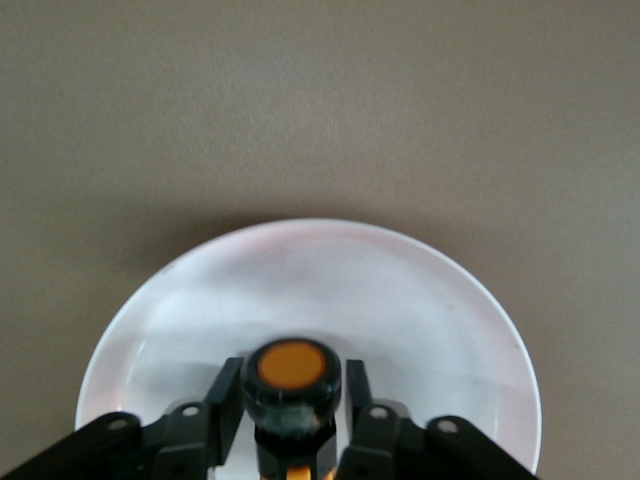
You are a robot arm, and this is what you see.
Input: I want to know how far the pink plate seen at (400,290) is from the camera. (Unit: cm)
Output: 15.8 centimetres
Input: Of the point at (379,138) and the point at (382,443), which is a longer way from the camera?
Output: the point at (379,138)
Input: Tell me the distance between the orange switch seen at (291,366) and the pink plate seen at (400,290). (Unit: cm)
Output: 5.3 centimetres
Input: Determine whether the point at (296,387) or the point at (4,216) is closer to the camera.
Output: the point at (296,387)
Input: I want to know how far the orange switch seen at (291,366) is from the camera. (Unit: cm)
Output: 14.1 centimetres
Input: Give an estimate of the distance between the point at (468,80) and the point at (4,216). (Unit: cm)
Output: 19.3 centimetres
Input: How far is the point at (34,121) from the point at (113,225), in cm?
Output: 4.9 centimetres
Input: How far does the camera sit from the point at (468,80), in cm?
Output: 15.3 centimetres
